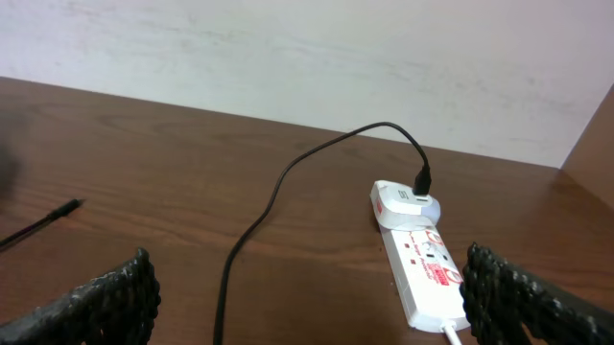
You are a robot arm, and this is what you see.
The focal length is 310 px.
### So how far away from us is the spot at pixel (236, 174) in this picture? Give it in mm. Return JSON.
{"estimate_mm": 433}

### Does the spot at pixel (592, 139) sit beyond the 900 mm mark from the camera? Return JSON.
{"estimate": false}

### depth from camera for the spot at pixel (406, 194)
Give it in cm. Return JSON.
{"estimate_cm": 35.5}

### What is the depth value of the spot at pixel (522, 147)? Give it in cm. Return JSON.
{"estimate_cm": 63.6}

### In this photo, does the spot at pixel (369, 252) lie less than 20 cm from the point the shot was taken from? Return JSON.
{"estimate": false}

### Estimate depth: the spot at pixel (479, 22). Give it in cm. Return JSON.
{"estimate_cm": 52.2}

